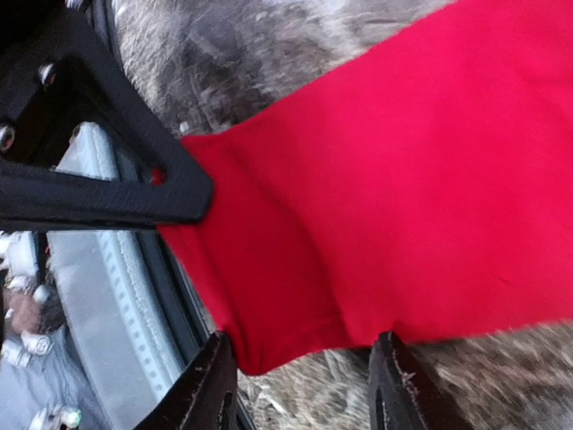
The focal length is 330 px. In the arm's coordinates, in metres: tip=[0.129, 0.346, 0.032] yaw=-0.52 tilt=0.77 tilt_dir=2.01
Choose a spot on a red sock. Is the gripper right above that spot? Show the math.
Red sock: at (428, 194)
Where the gripper would land: (349, 323)
Offset right in the picture ~ 0.021 m
Offset up in the picture ~ 0.040 m
Picture right, in the arm's axes = (cos(yaw), sin(yaw)) = (cos(-0.52), sin(-0.52)) = (0.868, -0.497)
Picture up, in the arm's axes = (-sin(yaw), cos(yaw)) = (0.497, 0.868)
Move = offset right * picture right + offset up * picture up = 0.021 * (0.868, -0.497) + 0.040 * (0.497, 0.868) = (0.038, 0.024) m
Goal = tip + move = (0.129, 0.346) + (0.038, 0.024) = (0.167, 0.370) m
Distance to move = sqrt(0.038**2 + 0.024**2) = 0.045 m
Lined up (within 0.02 m)? 0.045 >= 0.02, so no
